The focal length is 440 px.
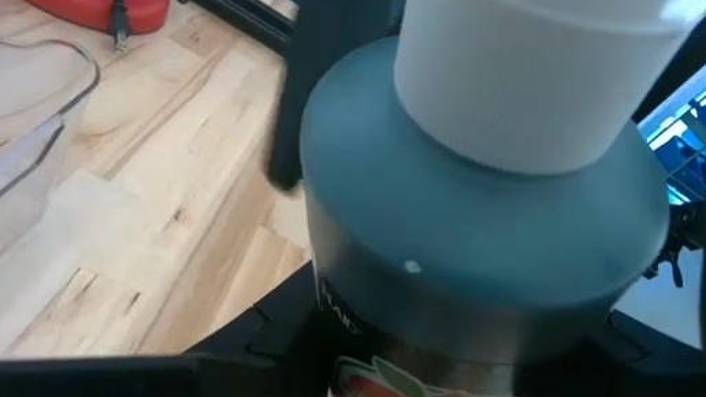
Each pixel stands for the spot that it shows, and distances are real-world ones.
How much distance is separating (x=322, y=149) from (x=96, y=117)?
1.240ft

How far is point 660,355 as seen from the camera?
2.28 inches

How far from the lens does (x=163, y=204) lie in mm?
348

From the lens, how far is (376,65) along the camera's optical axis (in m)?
0.06

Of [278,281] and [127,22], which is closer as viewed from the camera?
[278,281]

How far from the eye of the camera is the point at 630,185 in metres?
0.06

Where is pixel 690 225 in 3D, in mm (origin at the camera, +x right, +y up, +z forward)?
(540, -43, 664)

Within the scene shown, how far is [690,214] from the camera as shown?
0.67 metres

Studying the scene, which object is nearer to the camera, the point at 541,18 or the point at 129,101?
the point at 541,18

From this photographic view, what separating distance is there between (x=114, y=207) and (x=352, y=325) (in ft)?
1.01

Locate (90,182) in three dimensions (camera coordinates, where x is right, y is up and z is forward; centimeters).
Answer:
(-18.5, 1.1, 32.8)

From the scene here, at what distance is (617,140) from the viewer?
58 millimetres

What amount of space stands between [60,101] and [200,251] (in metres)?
0.17

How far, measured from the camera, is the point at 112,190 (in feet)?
1.09

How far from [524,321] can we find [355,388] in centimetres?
3.8

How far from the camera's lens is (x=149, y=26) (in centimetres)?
47.6

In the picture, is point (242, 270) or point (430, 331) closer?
point (430, 331)

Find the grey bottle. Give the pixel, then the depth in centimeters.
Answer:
[489, 234], 5.2 centimeters
